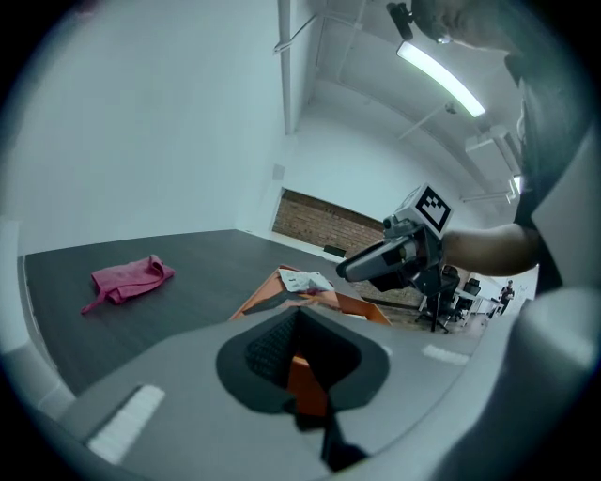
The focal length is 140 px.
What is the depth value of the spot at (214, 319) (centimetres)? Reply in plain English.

The spot at (214, 319) has a depth from the camera of 19.3 cm.

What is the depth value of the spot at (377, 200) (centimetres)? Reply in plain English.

The spot at (377, 200) has a depth from the camera of 189.1 cm.

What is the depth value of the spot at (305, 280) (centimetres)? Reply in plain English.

The spot at (305, 280) has a depth from the camera of 24.9 cm.

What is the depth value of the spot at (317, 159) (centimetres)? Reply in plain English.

The spot at (317, 159) has a depth from the camera of 179.9 cm.

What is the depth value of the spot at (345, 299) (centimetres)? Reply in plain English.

The spot at (345, 299) has a depth from the camera of 31.2 cm.

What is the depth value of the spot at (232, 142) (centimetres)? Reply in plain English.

The spot at (232, 142) has a depth from the camera of 65.4 cm.

